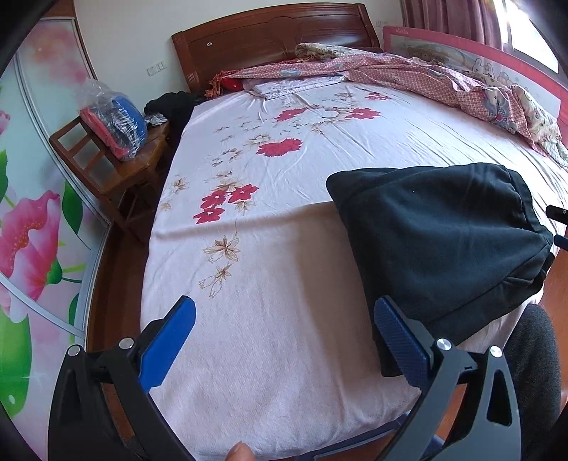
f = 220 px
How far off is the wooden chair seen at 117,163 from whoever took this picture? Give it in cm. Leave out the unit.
90.9
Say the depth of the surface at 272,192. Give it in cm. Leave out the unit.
36.9
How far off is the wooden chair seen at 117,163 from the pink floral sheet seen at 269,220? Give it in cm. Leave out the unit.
115.2
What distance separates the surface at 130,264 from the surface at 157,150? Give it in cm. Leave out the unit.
67.5
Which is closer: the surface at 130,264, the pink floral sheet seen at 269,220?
pink floral sheet seen at 269,220
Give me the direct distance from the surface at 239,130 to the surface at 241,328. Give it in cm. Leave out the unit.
58.3
